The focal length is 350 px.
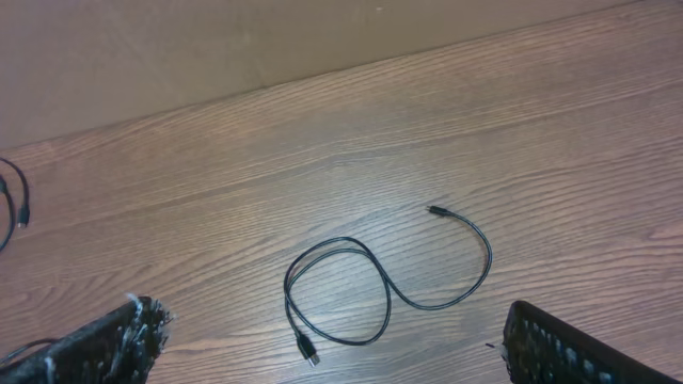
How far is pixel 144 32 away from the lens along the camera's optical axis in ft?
1.451

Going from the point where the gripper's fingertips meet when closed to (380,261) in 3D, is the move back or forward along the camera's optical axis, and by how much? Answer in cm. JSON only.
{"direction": "forward", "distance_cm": 38.8}

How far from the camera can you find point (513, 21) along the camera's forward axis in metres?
0.572

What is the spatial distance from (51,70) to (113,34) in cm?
11.3

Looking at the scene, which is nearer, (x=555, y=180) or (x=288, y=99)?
(x=555, y=180)

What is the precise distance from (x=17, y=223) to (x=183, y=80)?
1.146 feet

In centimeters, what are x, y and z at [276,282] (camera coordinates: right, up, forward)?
(-8.6, -12.8, 48.5)

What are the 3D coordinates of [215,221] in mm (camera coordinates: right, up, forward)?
(-186, -46, 521)

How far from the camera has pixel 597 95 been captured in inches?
21.19

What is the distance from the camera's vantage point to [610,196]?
0.486 m

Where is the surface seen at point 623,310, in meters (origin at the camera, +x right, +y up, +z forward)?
(0.365, -0.154, 0.439)

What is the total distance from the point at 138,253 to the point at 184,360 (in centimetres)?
17.1

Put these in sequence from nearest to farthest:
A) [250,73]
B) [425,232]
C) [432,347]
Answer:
[432,347], [425,232], [250,73]

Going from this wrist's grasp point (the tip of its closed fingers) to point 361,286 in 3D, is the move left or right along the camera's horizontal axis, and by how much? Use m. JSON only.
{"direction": "right", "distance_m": 0.031}

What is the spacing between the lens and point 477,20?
0.551m

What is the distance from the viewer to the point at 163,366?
18.12 inches

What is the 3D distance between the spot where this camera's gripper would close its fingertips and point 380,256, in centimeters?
39.9

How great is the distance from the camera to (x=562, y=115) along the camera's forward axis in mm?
532

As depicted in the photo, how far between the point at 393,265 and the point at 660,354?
13.27 inches

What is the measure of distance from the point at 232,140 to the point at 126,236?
21.7cm

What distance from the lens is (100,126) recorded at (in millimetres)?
589

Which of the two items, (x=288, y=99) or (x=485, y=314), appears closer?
(x=485, y=314)

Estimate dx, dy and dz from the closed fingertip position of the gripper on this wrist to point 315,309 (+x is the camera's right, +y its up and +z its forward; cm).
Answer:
(-3.1, -12.7, 37.4)

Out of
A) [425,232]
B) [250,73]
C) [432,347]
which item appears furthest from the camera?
[250,73]

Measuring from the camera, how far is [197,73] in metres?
0.527

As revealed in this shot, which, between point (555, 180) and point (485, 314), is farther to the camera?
point (555, 180)

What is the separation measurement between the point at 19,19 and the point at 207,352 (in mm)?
458
